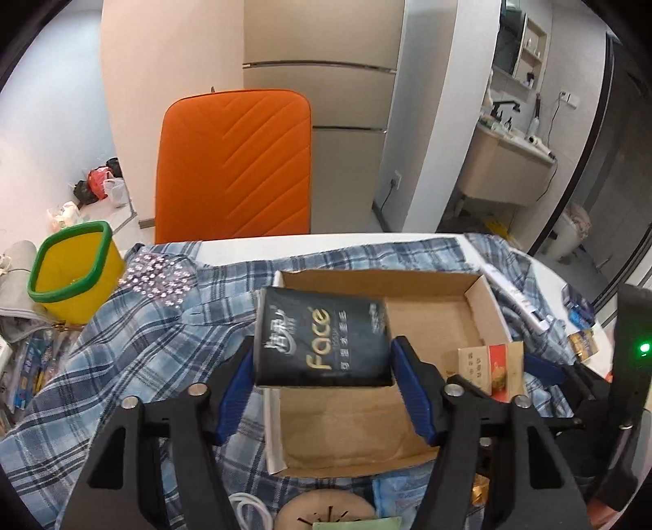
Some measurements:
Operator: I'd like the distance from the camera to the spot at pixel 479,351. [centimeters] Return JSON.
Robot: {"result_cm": 15.7}
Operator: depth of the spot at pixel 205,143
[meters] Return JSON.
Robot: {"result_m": 0.410}
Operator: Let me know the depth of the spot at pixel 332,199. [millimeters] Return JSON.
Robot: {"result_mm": 1036}
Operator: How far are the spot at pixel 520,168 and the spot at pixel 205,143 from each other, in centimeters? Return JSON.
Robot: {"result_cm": 158.3}
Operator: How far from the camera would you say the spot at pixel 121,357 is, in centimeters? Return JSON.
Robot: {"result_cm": 16.5}
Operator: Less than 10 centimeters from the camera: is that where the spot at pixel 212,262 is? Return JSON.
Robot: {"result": false}
